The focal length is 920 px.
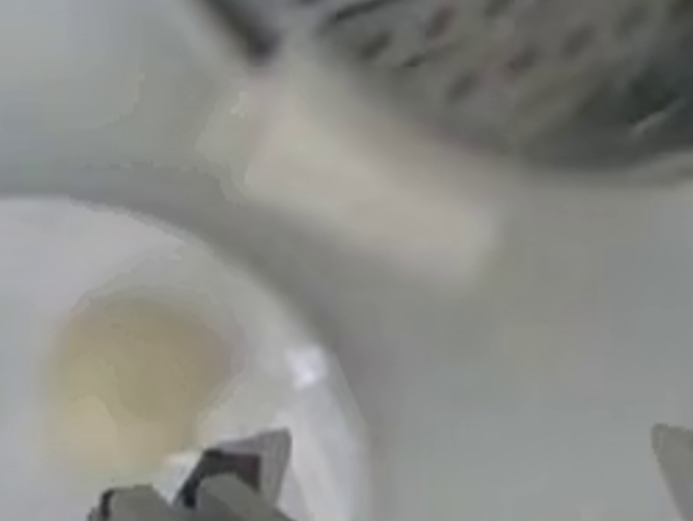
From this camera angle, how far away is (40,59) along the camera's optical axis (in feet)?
1.373

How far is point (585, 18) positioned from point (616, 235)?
203 millimetres

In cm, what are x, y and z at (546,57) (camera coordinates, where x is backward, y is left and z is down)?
(-32.9, -7.4, -7.4)

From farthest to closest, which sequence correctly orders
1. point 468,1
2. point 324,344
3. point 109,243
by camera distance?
point 324,344, point 109,243, point 468,1

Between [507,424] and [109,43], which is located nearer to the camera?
[109,43]

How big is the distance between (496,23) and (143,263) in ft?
0.645

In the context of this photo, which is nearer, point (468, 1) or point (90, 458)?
point (468, 1)

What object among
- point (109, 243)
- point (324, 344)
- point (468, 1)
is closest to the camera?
point (468, 1)

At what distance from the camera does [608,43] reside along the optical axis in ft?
1.097

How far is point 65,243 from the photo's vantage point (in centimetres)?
41.5

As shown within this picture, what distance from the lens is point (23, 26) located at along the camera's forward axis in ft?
1.360

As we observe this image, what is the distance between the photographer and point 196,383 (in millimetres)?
450

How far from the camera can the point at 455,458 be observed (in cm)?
49.9

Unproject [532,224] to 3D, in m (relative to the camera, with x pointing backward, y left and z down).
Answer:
(-0.494, -0.102, -0.020)

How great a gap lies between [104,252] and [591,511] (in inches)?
12.26

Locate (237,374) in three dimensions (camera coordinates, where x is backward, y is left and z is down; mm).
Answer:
(-452, 51, 55)

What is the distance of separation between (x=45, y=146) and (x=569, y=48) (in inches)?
9.30

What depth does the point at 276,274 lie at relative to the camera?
0.459 meters

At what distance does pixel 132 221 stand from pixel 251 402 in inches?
4.26

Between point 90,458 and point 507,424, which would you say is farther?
point 507,424

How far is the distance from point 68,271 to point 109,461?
0.094 metres

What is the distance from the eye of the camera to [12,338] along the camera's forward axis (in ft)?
1.397

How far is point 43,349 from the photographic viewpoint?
431mm
